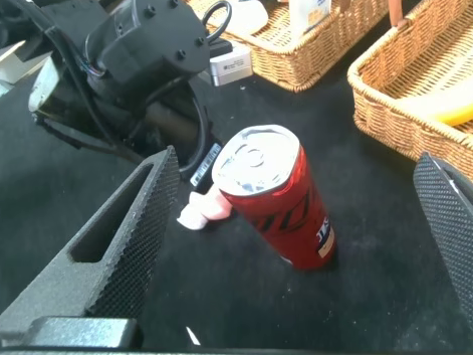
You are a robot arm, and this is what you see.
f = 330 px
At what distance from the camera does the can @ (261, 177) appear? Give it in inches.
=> 7.6 in from the camera.
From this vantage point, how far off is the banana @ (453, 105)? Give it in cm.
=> 30.5 cm, roughly.
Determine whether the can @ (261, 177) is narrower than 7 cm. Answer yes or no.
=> Yes
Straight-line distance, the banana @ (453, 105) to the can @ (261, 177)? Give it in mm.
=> Close to 220 mm.
